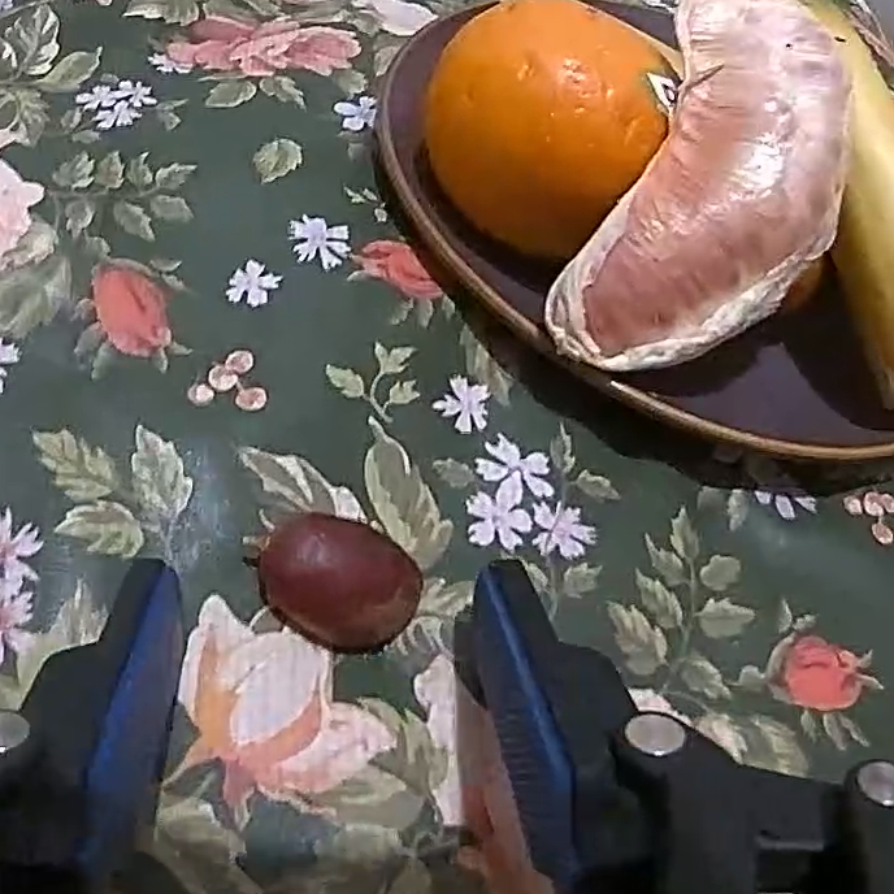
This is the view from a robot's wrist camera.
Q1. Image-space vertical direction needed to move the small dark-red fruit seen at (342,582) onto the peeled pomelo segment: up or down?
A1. up

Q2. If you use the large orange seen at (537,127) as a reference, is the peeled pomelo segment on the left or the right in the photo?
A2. right

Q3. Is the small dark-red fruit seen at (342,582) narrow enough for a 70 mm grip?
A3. yes

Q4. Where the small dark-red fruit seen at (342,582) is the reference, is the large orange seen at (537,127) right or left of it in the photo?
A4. right

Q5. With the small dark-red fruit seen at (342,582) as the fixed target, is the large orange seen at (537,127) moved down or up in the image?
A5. down

